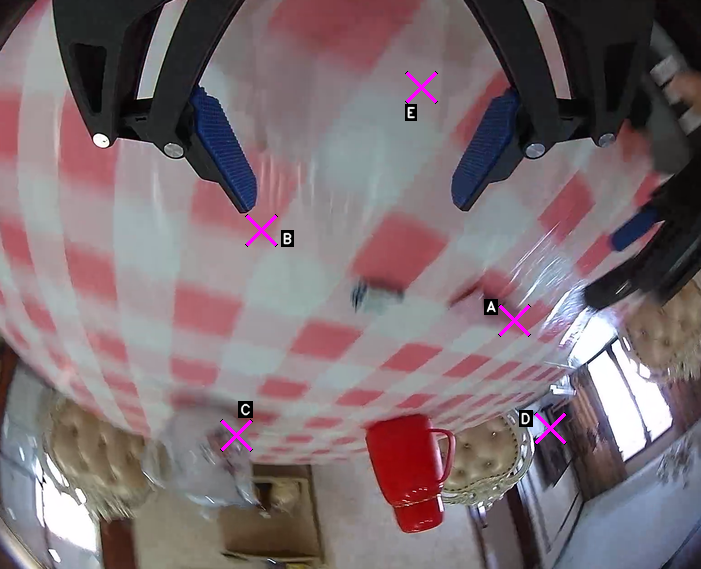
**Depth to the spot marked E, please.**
Approximately 0.112 metres

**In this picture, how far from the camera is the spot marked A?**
Approximately 0.289 metres

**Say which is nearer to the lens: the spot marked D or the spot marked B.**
The spot marked B

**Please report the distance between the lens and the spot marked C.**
Approximately 0.328 metres

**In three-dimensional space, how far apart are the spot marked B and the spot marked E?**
Approximately 0.122 metres

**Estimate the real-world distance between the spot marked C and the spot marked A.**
Approximately 0.393 metres

